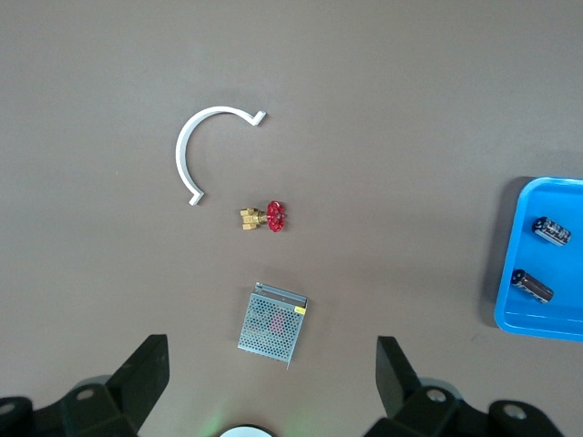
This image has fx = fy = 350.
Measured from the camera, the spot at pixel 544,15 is 52.7 cm away.
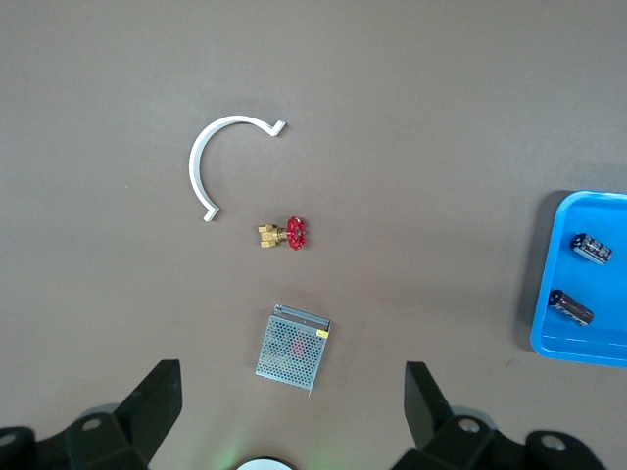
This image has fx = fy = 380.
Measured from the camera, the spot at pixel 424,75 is 56.4 cm away.
